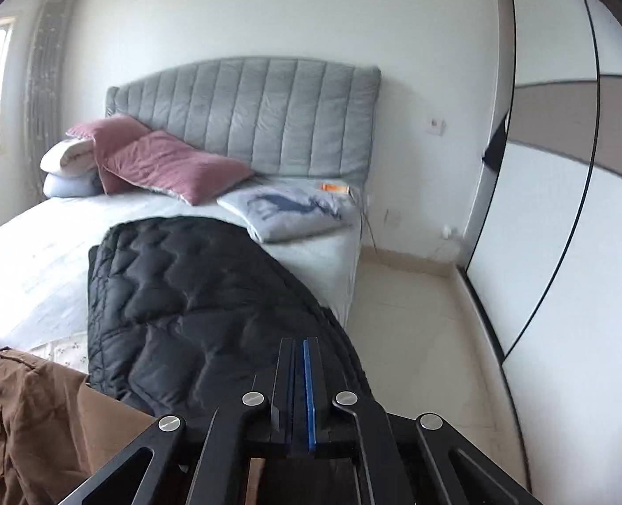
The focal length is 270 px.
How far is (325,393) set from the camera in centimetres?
7.5

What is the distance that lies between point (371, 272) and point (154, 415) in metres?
1.49

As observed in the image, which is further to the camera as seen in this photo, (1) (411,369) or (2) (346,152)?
(2) (346,152)

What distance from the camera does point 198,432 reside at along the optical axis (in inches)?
2.30

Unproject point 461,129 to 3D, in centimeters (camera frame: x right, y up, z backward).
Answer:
(81.1, 67.8, -120.2)

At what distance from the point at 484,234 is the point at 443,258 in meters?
0.31

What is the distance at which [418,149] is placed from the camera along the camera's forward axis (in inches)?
50.66

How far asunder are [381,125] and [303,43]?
60.7cm

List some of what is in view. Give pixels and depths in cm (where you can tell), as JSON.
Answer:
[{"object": "wardrobe", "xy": [564, 212]}, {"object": "grey cushion", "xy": [291, 212], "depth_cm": 79.5}, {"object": "black quilted jacket", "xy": [194, 300], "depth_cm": 30.4}, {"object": "grey headboard", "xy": [255, 112], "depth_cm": 123.1}]

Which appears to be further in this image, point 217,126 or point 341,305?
point 217,126

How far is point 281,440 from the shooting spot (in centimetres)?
5.8

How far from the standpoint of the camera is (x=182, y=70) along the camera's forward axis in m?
1.18

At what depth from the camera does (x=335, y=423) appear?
65mm

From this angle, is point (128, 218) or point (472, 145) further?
point (472, 145)

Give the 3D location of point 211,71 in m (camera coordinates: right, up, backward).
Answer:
(-0.521, 1.002, -1.179)

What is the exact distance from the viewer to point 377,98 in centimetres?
118.7

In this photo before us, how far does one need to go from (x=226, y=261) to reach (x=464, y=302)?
1383 millimetres

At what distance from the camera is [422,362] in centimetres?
101.5
